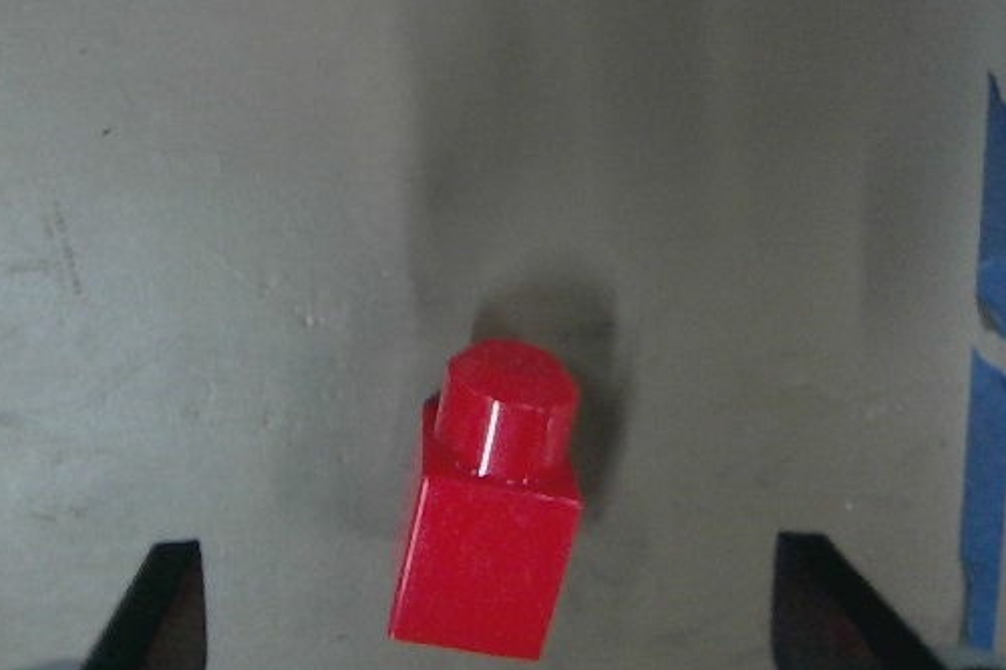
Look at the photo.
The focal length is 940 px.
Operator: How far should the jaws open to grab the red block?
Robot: Approx. 3.1 cm.
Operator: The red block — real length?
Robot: Approx. 6.1 cm.
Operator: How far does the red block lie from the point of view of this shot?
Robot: Approx. 17.6 cm.
